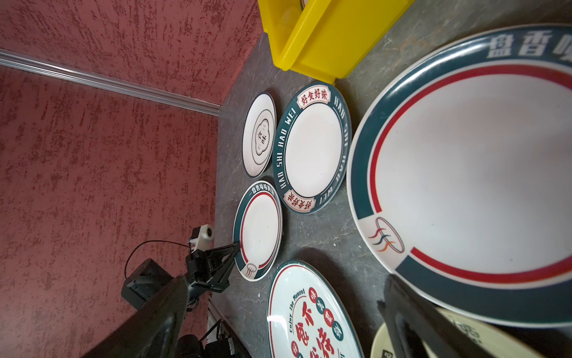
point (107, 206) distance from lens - 67cm.
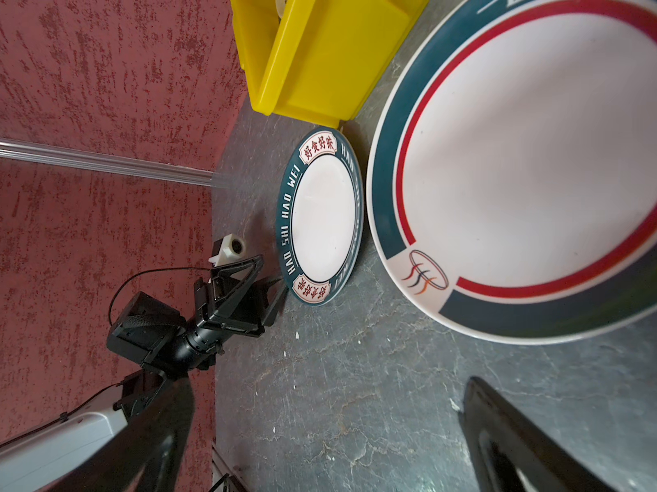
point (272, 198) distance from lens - 45cm.
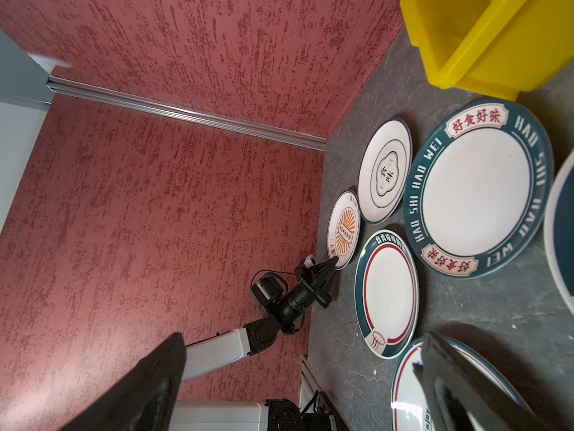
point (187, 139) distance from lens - 89cm.
